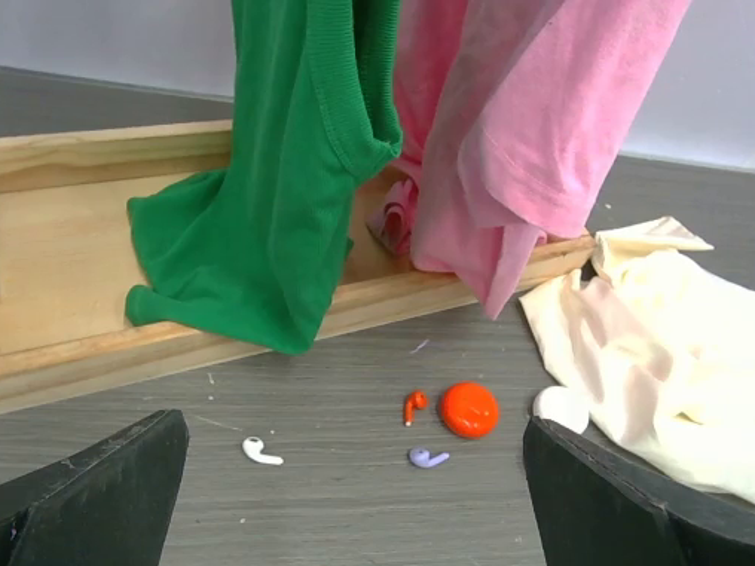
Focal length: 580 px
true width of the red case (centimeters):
5.2
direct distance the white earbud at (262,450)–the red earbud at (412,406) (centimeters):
12.9
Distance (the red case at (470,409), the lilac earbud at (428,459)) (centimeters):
5.5
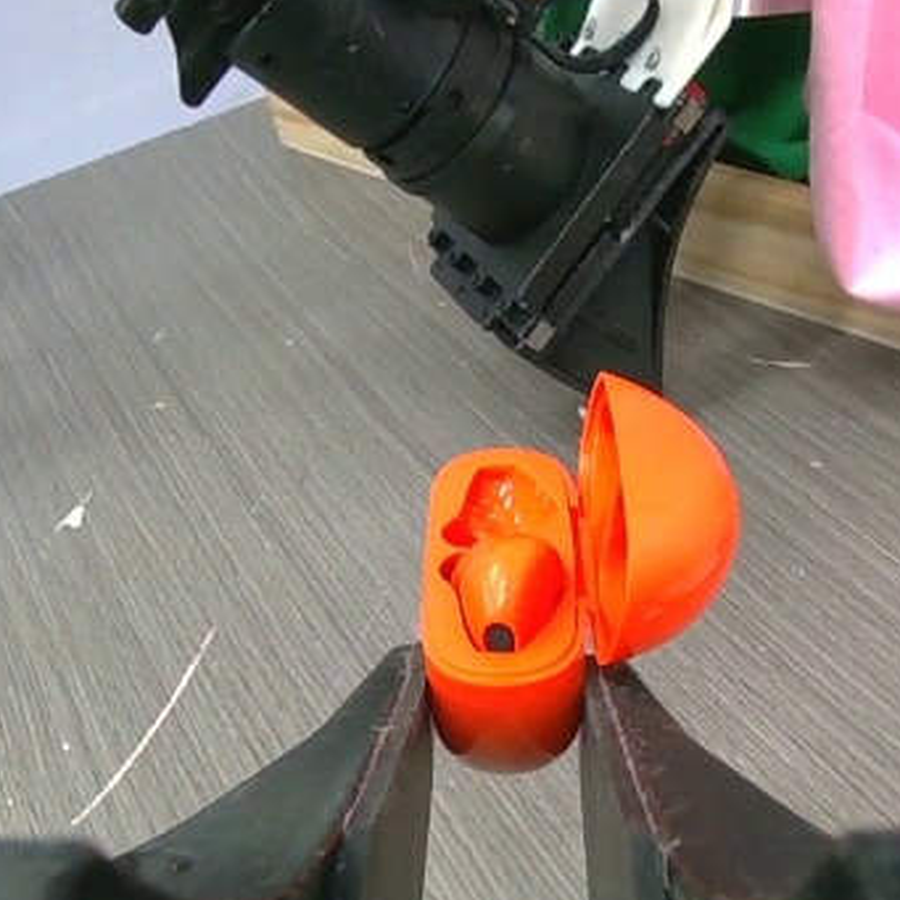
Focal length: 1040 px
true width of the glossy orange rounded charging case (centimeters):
4.5
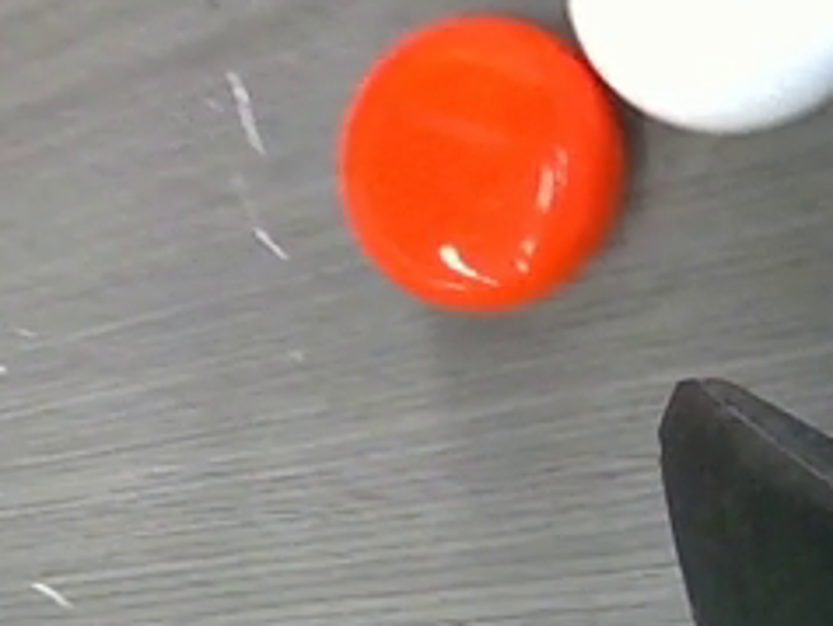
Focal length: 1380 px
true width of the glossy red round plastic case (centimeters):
4.8
